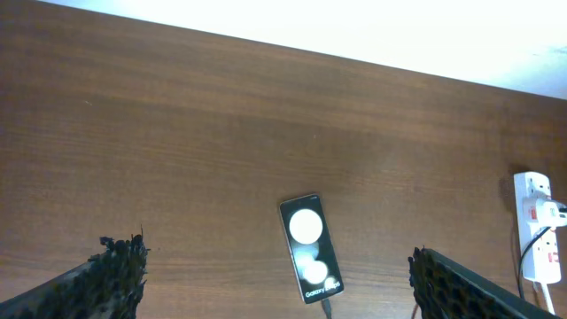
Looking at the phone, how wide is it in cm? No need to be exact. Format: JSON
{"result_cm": 7}
